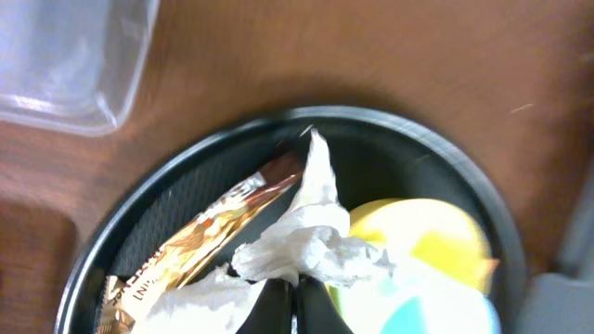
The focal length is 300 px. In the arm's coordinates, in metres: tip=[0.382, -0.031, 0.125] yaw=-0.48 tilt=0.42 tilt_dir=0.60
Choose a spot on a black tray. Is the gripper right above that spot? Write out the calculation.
Black tray: pixel (394, 160)
Spot straight below the gripper: (262, 204)
Gap right in the image ≈ 0.111 m
Gap up in the image ≈ 0.027 m
Image right, in the arm's axes = (cos(yaw), sin(yaw)) = (cos(-0.48), sin(-0.48)) = (0.887, -0.462)
Image up, in the arm's axes = (-sin(yaw), cos(yaw)) = (0.462, 0.887)
Move = gap right * image right + gap up * image up = 0.111 * (0.887, -0.462) + 0.027 * (0.462, 0.887) = (0.111, -0.027) m
Goal = tip + move = (0.382, -0.031) + (0.111, -0.027) = (0.493, -0.058) m
Length of the move = sqrt(0.111^2 + (-0.027)^2) = 0.114 m
Lined up (within 0.02 m)? 0.114 >= 0.02, so no
